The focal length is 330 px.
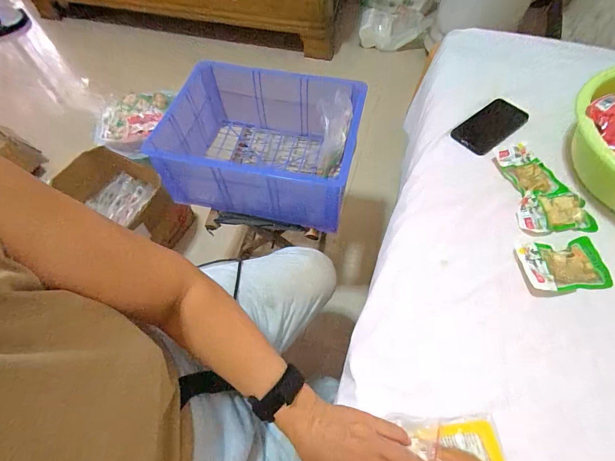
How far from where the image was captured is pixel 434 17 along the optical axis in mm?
1811

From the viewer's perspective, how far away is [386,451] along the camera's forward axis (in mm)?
333

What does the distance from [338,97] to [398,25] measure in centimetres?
114.7

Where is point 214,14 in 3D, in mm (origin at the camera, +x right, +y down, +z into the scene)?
(-480, -1114, 1678)

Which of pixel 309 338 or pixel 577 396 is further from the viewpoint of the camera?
pixel 309 338

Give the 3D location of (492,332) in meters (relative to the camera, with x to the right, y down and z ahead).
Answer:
(0.254, 0.140, 0.447)

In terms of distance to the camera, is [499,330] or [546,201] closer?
[499,330]

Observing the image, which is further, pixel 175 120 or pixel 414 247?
pixel 175 120

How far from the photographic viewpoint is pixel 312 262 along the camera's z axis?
0.60 metres

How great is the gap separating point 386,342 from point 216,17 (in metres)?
1.83

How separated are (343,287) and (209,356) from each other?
2.425 ft

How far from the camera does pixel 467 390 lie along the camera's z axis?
409 millimetres

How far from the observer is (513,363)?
1.408 ft

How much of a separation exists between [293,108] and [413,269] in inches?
21.18

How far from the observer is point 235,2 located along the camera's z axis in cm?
153.0

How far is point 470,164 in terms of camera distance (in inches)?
23.68

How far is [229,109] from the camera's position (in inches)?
35.42

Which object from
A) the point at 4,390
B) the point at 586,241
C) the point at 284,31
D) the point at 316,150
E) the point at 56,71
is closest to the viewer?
the point at 4,390

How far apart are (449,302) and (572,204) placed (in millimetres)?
278

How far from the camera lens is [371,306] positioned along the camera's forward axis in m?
0.52

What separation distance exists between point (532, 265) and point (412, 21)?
1.59 m

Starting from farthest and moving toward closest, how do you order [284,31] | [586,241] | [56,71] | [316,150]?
[56,71], [284,31], [316,150], [586,241]

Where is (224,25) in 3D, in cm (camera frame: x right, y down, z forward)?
(-43.6, -107.5, 170.2)
